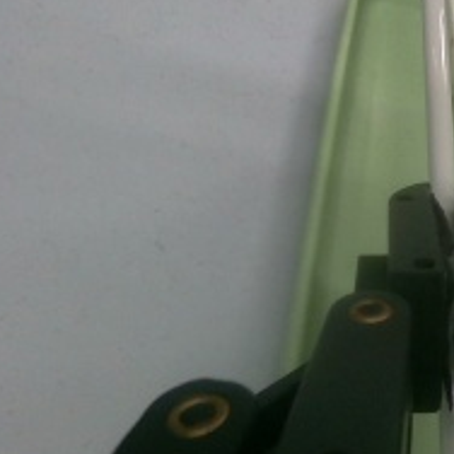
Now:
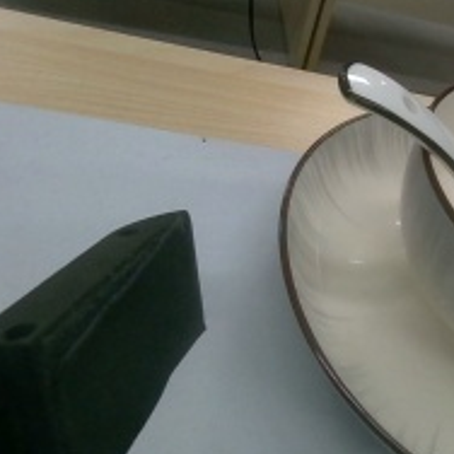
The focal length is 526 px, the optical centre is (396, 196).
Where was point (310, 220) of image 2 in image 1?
out of view
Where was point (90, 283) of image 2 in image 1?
on the gripper
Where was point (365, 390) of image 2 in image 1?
out of view
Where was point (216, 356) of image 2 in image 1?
out of view
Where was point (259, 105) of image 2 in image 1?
out of view
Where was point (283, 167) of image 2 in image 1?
out of view
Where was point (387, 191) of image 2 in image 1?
out of view
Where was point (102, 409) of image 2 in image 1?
on the gripper
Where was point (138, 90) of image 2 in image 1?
out of view
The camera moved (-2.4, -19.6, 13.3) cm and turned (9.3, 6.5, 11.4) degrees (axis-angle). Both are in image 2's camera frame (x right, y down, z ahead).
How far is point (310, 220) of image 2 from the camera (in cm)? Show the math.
In image 1: out of view, so can't triangulate
Estimated depth ≈ 19.0 cm
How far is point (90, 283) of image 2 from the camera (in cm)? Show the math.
In image 1: it moves with the camera, so can't triangulate
Estimated depth ≈ 6.4 cm
